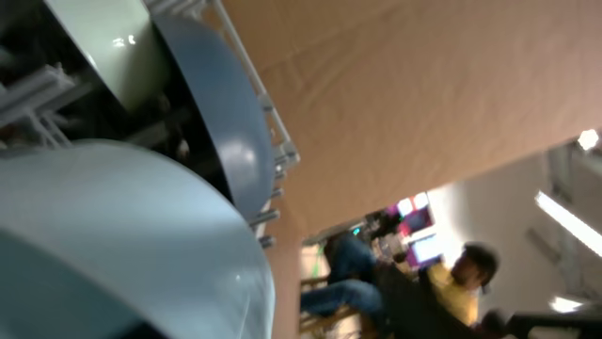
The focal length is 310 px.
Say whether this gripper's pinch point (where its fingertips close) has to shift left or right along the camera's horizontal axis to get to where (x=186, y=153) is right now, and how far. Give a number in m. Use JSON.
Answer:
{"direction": "left", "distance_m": 0.084}

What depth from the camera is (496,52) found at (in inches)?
22.64

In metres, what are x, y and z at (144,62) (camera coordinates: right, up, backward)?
(-0.109, 0.073, -0.208)

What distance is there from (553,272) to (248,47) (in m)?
4.435

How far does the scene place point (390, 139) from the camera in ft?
2.158

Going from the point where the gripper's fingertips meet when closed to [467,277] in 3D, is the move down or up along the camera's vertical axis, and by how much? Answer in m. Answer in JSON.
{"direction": "down", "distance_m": 0.595}

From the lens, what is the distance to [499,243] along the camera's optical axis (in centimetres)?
340.6

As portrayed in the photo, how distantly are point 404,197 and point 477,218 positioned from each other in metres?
3.083

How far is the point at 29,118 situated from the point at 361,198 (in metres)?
0.623

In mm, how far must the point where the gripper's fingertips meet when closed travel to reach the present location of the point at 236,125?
144

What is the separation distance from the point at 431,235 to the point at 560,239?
5.785 feet

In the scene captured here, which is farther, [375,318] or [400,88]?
[375,318]

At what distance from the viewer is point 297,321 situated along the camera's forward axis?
55.2 centimetres

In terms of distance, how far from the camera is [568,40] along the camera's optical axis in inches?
22.18

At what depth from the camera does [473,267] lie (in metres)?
1.747

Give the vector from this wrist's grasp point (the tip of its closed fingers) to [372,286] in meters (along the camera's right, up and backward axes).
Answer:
(0.442, -0.707, -1.835)

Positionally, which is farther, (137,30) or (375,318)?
(375,318)

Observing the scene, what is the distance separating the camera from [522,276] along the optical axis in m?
3.539

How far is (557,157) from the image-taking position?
9.869 feet

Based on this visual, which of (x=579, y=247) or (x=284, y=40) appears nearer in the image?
(x=284, y=40)

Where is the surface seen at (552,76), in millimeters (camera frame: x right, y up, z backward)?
(488, 182, -592)

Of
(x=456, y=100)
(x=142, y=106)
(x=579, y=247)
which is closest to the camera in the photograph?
(x=142, y=106)

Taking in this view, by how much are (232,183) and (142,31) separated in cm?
11.6

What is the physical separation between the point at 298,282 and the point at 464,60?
1.799 ft

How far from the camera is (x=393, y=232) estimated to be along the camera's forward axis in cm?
236.2

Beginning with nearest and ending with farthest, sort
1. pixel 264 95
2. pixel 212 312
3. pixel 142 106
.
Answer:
pixel 212 312 < pixel 142 106 < pixel 264 95

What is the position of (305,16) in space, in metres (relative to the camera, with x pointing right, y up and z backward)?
(0.003, 0.280, -0.557)
